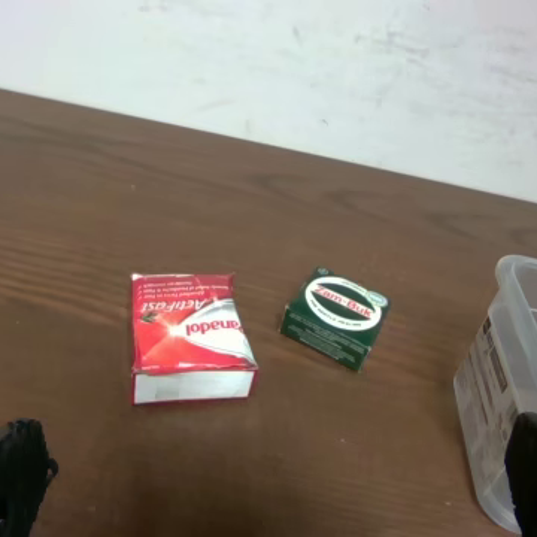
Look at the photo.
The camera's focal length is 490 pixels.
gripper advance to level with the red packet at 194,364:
14.6 cm
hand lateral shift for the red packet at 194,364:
Left by 3.9 cm
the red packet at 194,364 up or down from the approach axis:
Down
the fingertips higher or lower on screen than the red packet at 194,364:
Lower
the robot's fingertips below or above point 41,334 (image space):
Below
